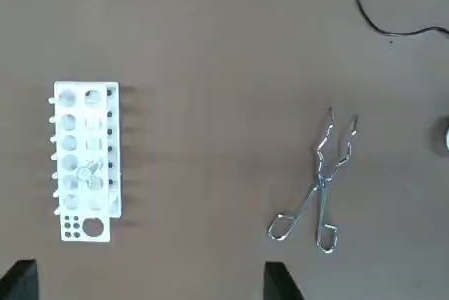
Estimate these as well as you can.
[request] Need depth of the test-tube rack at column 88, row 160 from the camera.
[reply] ~0.528m.
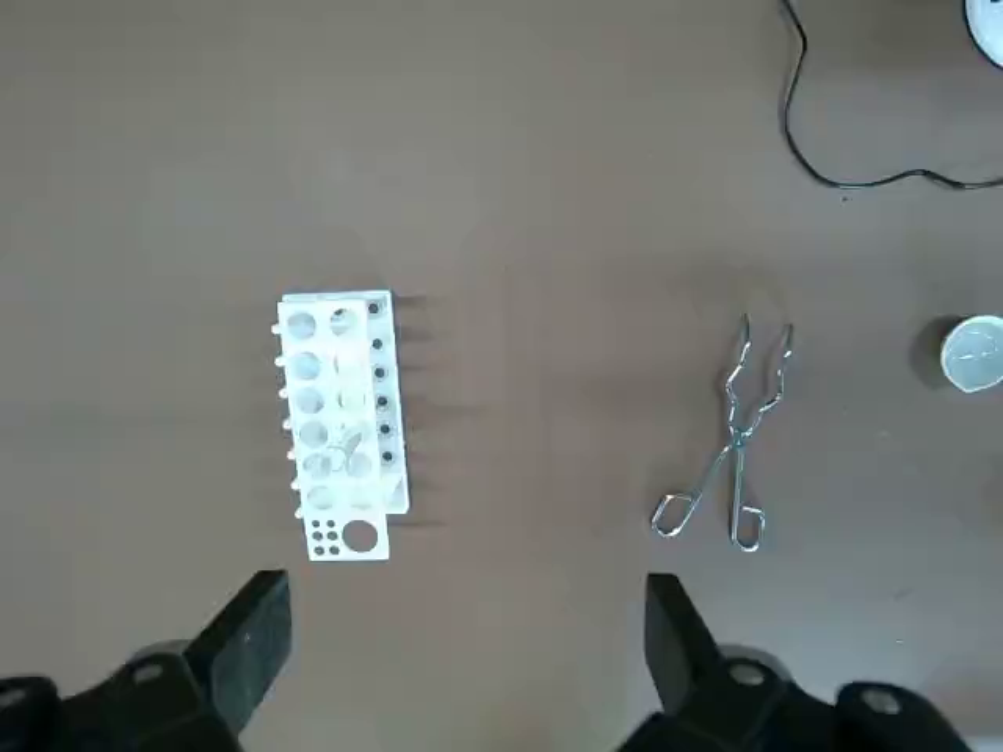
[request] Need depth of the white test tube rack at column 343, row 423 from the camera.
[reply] ~0.494m.
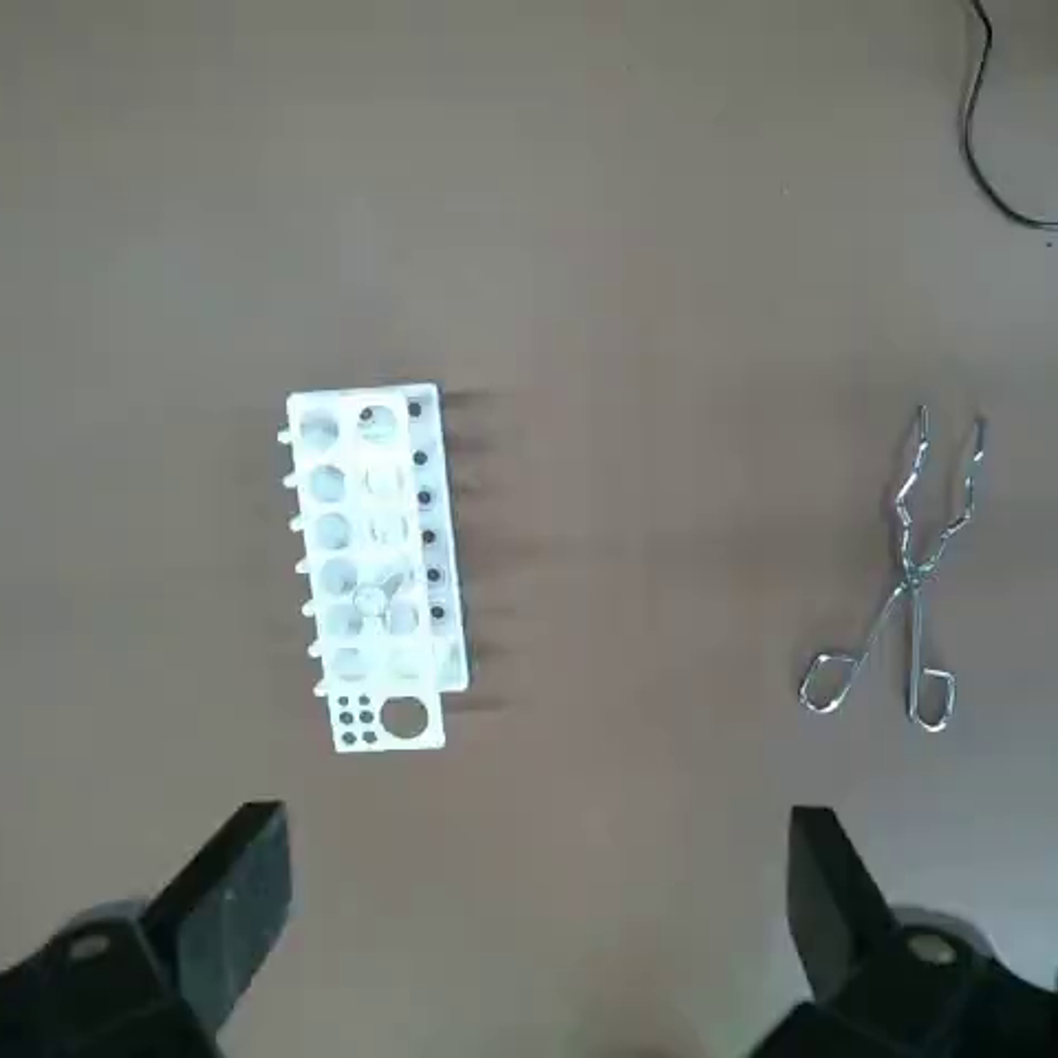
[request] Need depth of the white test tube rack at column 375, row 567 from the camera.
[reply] ~0.513m.
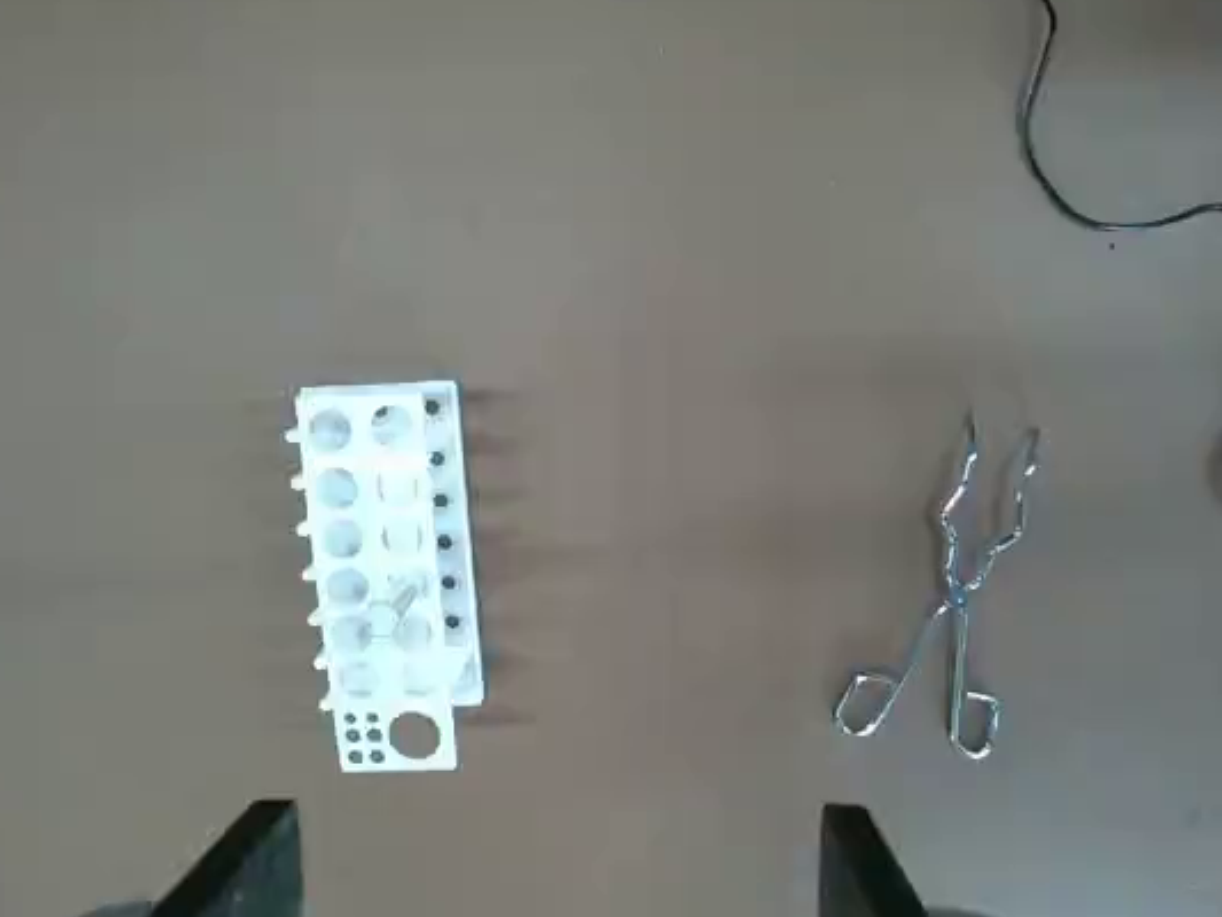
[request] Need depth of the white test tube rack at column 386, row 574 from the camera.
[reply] ~0.500m.
